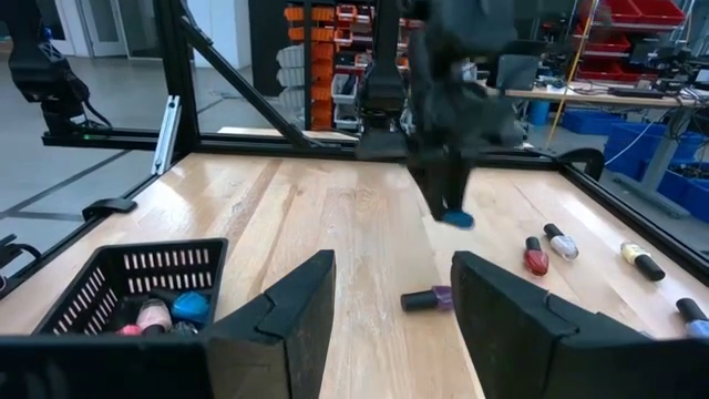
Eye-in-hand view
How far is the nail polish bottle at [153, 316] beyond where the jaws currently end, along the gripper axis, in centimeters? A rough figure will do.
15
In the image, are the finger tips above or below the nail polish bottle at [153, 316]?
above
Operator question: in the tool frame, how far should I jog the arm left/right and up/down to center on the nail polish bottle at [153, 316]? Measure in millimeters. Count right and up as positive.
(-180, -138)
